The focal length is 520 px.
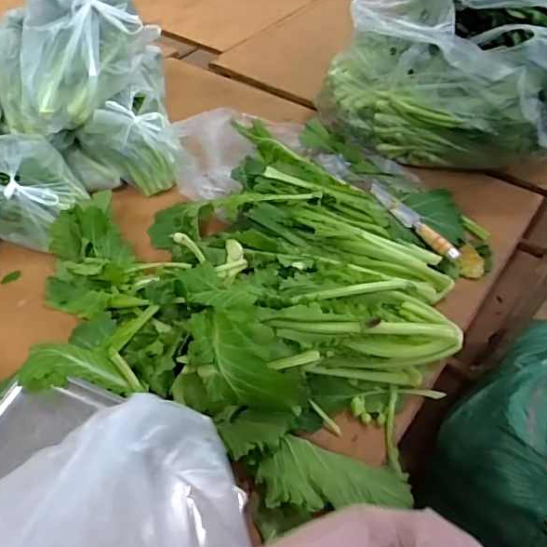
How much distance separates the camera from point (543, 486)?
4.109ft

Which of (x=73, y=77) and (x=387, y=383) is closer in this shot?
(x=387, y=383)

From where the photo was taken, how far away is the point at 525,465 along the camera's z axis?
1270 mm

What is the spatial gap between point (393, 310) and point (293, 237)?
8.74 inches

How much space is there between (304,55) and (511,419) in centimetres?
104.6

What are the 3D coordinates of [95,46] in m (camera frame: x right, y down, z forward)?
(-0.349, -0.444, 0.971)

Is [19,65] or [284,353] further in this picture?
[19,65]

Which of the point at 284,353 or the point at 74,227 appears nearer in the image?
the point at 284,353

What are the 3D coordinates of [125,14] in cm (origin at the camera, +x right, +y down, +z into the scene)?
(-29.5, -51.0, 98.9)

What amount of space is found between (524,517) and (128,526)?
1.16m

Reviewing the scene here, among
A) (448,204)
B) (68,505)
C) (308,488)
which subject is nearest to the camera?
(68,505)

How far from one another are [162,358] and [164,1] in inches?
64.44

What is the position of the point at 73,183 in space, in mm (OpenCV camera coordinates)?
(-378, -171, 935)

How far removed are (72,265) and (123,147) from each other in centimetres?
27.1

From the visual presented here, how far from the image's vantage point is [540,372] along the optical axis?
144.2cm

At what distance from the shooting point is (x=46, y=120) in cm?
93.3

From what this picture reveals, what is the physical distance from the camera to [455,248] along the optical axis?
38.41 inches

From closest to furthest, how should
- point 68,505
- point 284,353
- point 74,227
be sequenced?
point 68,505
point 284,353
point 74,227

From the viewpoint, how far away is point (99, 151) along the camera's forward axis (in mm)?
1012

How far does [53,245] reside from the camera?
0.92 metres

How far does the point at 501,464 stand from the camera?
4.248ft

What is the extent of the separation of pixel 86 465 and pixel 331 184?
0.78m

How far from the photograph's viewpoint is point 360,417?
2.541 ft
